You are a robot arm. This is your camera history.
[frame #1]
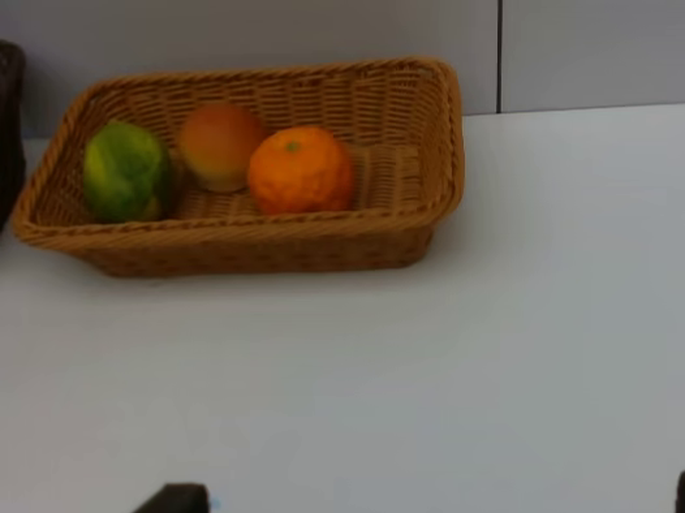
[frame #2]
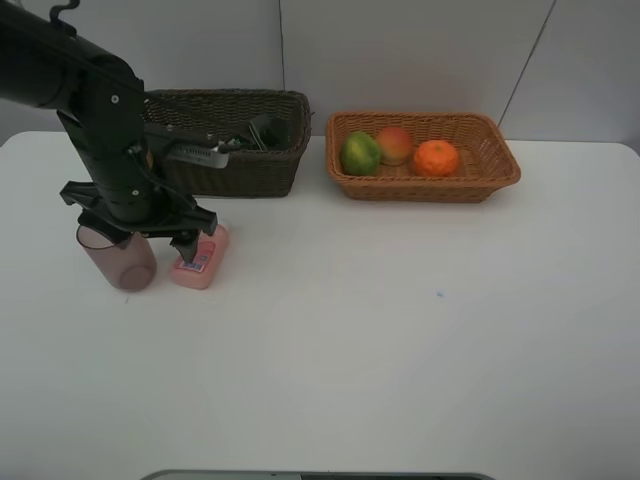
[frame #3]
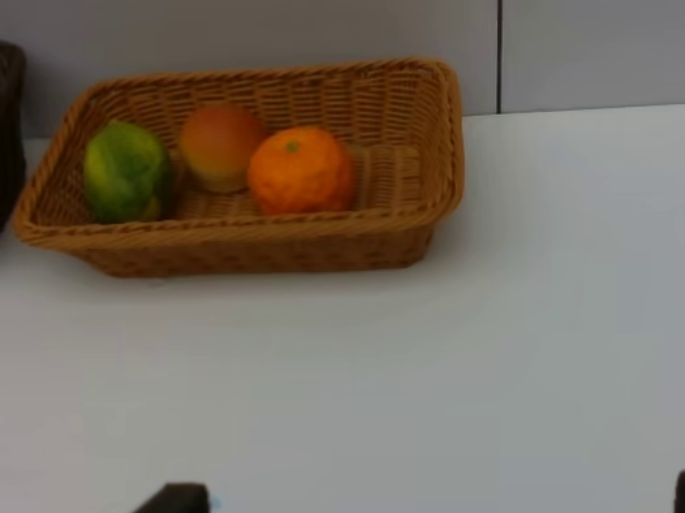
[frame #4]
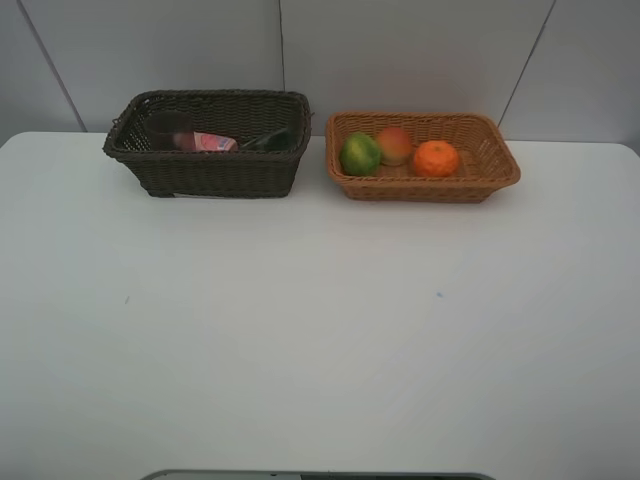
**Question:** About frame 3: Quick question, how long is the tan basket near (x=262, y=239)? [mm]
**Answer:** It comes to about 298 mm.

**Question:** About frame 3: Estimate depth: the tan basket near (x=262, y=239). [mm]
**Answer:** The tan basket near (x=262, y=239) sits about 499 mm away.

